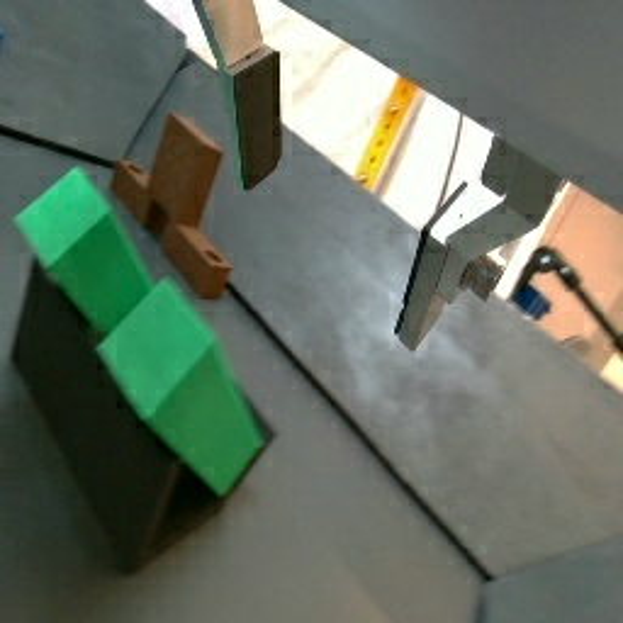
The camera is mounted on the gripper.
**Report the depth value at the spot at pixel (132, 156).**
530 millimeters

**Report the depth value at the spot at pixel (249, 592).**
187 millimeters

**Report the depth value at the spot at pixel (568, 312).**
2526 millimeters

